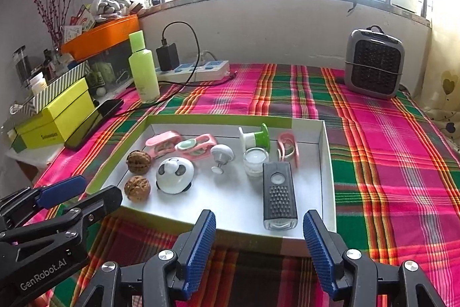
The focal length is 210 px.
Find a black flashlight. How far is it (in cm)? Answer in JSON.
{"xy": [280, 195], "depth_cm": 17.1}
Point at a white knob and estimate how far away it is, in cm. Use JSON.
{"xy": [221, 154], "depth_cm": 21.9}
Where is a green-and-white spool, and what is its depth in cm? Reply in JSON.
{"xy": [256, 139], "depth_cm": 22.5}
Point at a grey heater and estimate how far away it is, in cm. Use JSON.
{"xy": [374, 63], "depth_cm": 30.7}
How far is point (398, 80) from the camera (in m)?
0.31
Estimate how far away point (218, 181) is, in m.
0.21
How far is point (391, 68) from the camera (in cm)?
29.6
